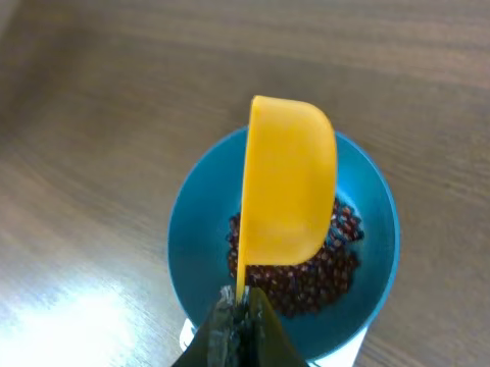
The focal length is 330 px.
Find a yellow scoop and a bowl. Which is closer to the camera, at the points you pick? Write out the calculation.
Yellow scoop: at (291, 158), depth ~ 9.8 cm
Bowl: at (206, 204), depth ~ 29.0 cm
Comparison: 9.8 < 29.0
Closer: yellow scoop
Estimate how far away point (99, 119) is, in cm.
50.3
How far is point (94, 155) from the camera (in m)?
0.485
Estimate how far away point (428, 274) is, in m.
0.270
